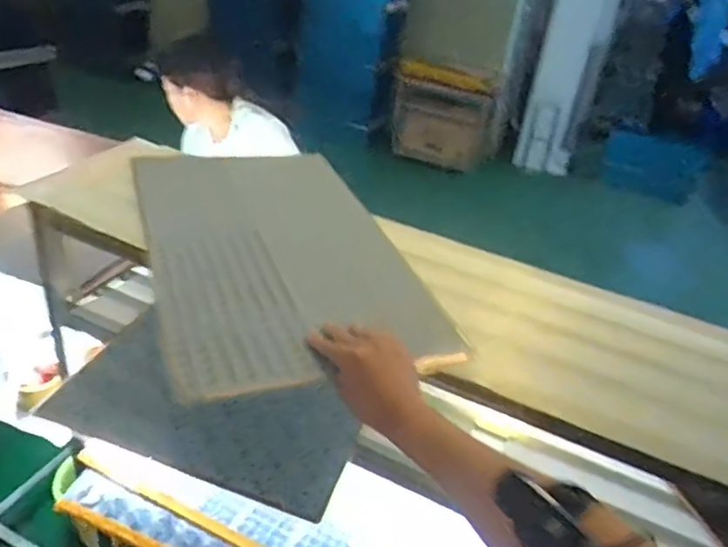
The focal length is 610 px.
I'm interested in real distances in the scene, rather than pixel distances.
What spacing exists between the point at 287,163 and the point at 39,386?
685 mm

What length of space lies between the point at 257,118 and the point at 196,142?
28.5 centimetres

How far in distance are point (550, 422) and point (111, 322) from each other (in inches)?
28.16

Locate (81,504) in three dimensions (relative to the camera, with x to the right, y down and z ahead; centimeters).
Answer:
(-50.2, 41.1, 108.5)

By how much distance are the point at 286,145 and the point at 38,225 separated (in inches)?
45.97

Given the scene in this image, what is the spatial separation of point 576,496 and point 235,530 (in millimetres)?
742

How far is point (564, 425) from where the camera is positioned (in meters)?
0.681

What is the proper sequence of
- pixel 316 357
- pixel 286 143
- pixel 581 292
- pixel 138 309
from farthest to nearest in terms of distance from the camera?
pixel 286 143 → pixel 138 309 → pixel 581 292 → pixel 316 357

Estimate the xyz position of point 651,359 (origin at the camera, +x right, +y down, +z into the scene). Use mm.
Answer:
(373, 111, 793)

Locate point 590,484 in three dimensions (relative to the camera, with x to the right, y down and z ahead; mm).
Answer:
(326, 304, 879)

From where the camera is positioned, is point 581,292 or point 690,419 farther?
point 581,292

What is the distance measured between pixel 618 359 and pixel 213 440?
0.535 m

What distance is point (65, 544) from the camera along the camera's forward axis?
70.34 inches

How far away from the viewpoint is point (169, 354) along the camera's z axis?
2.209 feet

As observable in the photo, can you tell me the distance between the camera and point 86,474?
1.133 m

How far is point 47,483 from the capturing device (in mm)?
1749

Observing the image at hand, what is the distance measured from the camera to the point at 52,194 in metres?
1.007

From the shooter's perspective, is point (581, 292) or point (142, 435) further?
point (581, 292)

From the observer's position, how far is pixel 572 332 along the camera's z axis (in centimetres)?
81.7

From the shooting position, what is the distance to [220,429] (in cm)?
81.8

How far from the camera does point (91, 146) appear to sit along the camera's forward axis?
1.128 meters

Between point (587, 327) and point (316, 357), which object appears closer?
point (316, 357)

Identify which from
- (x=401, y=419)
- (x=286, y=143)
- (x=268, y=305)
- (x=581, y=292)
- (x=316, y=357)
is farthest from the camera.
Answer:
(x=286, y=143)
